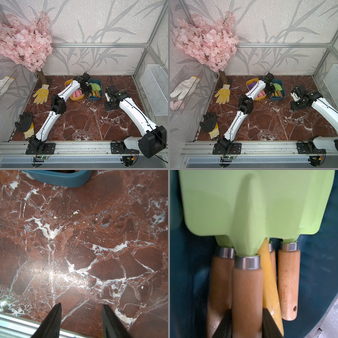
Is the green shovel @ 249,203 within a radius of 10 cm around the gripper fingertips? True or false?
True.

